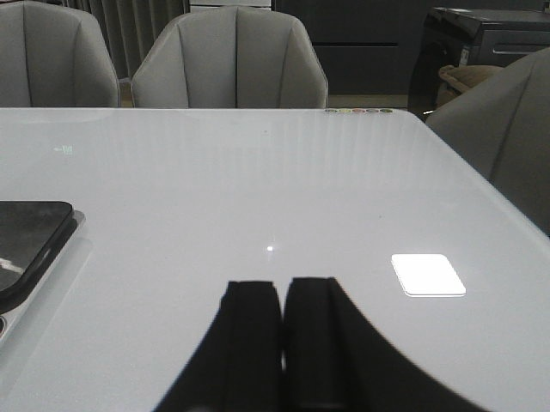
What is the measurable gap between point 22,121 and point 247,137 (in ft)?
1.359

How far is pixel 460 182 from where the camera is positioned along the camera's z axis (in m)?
0.597

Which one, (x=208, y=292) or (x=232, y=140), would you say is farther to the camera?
(x=232, y=140)

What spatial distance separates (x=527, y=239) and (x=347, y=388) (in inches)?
18.92

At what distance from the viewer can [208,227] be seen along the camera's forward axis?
47.7 centimetres

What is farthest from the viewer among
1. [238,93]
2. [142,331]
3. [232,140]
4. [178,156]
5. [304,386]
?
[238,93]

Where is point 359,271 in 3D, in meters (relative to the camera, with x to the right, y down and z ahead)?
(0.086, 0.074, 0.417)

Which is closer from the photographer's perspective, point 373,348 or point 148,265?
point 373,348

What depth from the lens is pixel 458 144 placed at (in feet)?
2.545

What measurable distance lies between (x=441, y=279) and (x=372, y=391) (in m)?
0.375

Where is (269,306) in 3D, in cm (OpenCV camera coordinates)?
(-0.1, 2.7, 10.2)

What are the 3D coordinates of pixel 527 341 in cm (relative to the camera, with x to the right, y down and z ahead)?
(20.6, 11.7, 34.5)

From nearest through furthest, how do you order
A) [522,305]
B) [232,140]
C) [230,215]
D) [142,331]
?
[142,331]
[522,305]
[230,215]
[232,140]

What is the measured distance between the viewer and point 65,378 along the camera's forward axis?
0.990ft

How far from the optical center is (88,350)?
0.323 m

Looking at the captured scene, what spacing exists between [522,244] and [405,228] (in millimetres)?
125

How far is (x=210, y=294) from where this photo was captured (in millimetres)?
382

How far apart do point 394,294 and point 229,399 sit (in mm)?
344

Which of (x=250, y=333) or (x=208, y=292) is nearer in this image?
(x=250, y=333)

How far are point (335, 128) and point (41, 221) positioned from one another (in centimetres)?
52.4

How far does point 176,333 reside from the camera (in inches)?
13.45

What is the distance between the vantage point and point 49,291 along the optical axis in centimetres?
37.4

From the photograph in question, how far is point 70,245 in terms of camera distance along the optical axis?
1.415ft
